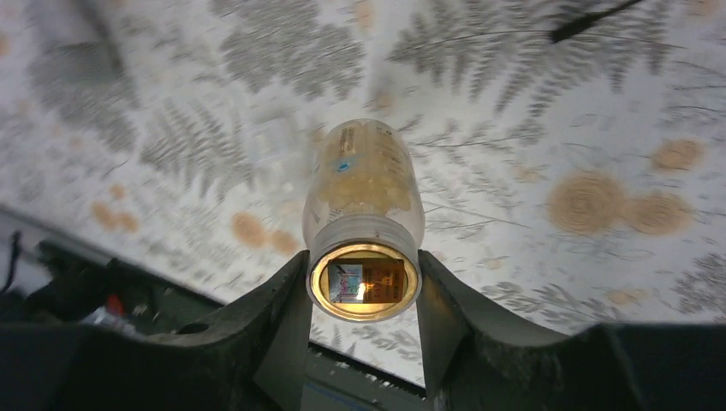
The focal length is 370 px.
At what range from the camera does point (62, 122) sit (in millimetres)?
396

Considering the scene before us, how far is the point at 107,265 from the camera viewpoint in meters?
0.486

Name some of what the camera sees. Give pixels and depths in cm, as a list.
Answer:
- amber jar (363, 163): 14.7 cm

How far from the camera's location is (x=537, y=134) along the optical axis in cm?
23.7

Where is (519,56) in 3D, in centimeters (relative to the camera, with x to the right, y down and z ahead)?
(9.2, -9.2, 22.2)

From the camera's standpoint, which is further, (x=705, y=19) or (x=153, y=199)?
(x=153, y=199)

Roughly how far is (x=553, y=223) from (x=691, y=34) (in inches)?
5.01

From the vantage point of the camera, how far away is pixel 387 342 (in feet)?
1.199

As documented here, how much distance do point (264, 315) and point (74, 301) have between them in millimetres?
520

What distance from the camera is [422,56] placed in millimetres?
241

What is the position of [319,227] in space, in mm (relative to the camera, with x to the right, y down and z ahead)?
(-16, 6, 128)

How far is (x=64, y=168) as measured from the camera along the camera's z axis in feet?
1.415

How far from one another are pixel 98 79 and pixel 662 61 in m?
0.411

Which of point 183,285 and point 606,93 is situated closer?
point 606,93

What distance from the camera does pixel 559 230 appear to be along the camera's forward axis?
259 millimetres

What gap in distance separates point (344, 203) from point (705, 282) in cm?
25.9

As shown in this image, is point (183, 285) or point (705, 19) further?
point (183, 285)

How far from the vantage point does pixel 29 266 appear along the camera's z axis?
550mm
